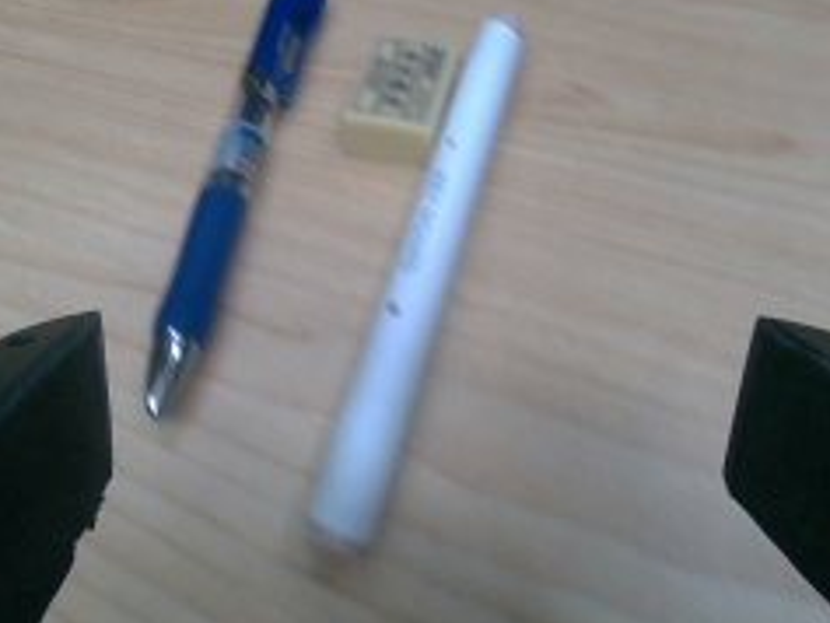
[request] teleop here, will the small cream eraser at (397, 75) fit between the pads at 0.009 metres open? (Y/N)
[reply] N.
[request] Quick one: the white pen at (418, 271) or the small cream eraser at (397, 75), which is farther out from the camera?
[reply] The small cream eraser, I'd say.
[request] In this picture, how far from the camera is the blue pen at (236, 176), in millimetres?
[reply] Roughly 173 millimetres from the viewpoint.
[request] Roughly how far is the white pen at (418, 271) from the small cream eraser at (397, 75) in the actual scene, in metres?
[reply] ~0.059 metres
